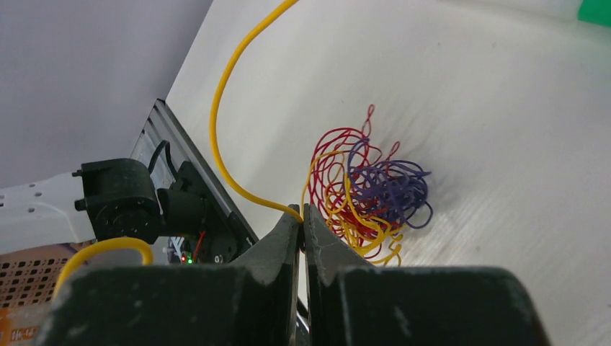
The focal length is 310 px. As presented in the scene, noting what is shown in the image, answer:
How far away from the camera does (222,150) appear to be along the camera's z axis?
445mm

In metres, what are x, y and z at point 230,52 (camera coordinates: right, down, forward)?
(-0.112, -0.187, 0.477)

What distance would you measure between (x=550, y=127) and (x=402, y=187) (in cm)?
10.4

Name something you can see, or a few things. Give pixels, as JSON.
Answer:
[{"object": "yellow cable", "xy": [216, 144]}]

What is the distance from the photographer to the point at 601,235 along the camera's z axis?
0.18m

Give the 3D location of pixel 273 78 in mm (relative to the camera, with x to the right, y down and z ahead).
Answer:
(-39, -123, 400)

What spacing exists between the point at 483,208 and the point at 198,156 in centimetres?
40.0

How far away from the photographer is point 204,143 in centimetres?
47.9

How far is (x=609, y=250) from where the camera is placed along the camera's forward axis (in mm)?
178

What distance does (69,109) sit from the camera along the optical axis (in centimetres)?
55.4

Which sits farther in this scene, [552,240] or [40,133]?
[40,133]

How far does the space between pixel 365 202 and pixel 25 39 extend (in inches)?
22.39

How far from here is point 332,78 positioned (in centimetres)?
33.6

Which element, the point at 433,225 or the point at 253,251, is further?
the point at 433,225

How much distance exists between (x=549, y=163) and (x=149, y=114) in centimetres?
65.6

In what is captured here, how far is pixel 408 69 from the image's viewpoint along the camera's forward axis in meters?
0.28

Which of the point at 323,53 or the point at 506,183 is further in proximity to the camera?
the point at 323,53

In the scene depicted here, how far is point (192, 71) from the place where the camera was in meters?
0.55
